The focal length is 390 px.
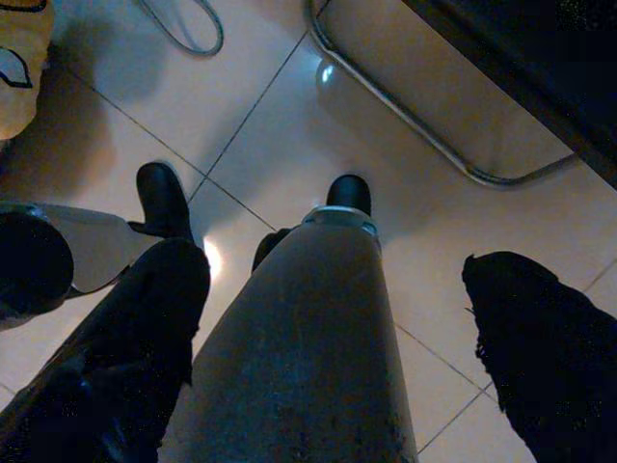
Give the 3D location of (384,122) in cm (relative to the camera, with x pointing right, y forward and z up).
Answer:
(10.9, 56.9, 15.1)

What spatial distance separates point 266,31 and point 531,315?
58.5cm

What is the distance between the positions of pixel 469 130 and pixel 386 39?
0.17m

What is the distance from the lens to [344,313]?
131 mm

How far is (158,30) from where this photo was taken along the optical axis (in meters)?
0.58

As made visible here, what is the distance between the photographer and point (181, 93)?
0.60m

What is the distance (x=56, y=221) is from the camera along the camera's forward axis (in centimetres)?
32.8

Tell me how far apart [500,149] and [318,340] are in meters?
0.53

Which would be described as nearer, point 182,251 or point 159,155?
point 182,251

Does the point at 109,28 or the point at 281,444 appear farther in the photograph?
the point at 109,28

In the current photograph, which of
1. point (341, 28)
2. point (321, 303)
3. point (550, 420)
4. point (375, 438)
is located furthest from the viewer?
point (341, 28)

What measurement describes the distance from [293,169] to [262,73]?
147 mm

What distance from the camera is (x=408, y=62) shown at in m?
0.54

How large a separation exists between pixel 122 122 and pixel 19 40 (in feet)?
0.56

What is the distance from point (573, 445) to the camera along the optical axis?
0.215 feet

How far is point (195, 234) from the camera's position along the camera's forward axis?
2.133 feet

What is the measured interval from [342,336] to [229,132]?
53.5cm

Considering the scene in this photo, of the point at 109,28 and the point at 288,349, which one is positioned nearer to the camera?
the point at 288,349

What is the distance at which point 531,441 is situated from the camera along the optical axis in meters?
0.07

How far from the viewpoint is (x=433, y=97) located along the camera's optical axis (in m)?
0.55

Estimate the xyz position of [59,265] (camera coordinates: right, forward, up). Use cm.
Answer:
(-20.2, 31.5, -3.1)

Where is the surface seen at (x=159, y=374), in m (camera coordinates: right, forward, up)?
(-0.026, 0.068, -0.026)

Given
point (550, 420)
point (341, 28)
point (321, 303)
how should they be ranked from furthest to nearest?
point (341, 28), point (321, 303), point (550, 420)
